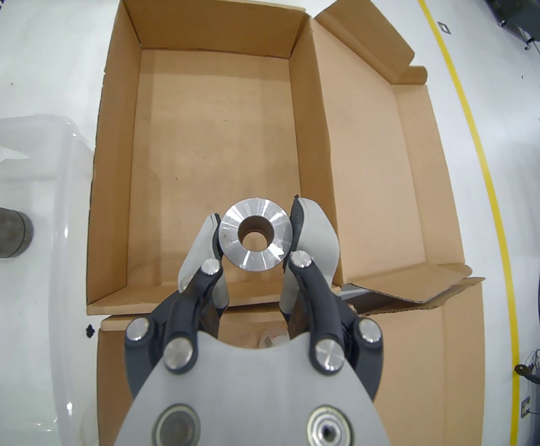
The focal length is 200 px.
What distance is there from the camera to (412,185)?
0.310 metres

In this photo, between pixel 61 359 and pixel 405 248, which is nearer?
pixel 61 359

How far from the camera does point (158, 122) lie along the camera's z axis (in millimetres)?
245

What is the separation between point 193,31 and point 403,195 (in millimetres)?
354

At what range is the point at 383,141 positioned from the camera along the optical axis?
0.273m

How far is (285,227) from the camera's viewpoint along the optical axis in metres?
0.112

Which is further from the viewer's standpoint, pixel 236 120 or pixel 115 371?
pixel 236 120

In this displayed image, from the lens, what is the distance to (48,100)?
9.10 inches

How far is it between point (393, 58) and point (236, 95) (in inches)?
9.85

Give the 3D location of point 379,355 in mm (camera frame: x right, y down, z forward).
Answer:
(38, 46, 62)

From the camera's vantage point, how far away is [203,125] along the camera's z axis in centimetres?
25.3

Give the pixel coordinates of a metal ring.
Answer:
(257,250)

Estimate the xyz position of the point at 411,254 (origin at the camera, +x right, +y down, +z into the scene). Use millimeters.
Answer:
(205, 55, 268)

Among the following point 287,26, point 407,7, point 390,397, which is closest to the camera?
point 390,397

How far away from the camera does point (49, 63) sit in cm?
23.7

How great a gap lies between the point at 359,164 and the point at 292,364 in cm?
22.0

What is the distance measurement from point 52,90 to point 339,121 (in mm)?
355

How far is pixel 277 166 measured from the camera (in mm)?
260
